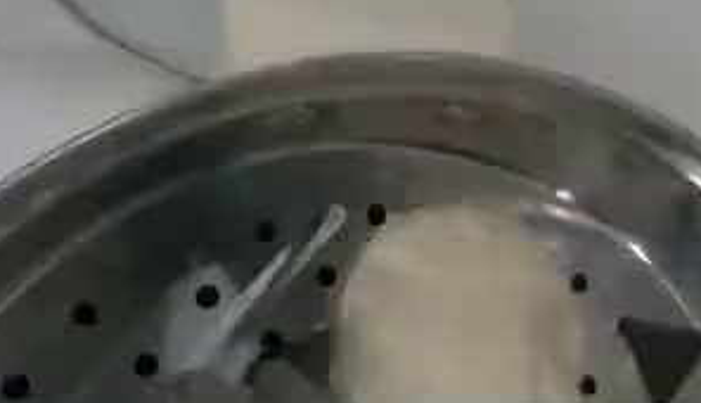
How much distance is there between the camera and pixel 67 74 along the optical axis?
38.7 centimetres

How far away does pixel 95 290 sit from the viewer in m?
0.224

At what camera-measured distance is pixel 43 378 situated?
220 millimetres

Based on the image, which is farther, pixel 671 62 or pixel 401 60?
pixel 671 62

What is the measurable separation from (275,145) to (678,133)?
0.111 m

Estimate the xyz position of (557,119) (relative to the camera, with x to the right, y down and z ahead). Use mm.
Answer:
(53, -21, 192)

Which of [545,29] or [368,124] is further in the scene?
[545,29]

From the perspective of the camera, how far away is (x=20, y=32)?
1.272 feet

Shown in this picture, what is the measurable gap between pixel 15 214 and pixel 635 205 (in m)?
0.156

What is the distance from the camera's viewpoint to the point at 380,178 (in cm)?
23.7

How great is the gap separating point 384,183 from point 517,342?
0.065 meters

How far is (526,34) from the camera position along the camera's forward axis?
1.422 feet

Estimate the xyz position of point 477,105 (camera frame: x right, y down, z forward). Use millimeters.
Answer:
(33, -25, 199)

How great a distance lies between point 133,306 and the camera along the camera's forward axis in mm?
228

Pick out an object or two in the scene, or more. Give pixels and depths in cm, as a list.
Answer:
- cream baozi (455, 309): 20.0 cm

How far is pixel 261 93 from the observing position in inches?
6.69

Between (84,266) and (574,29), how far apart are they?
0.321 m
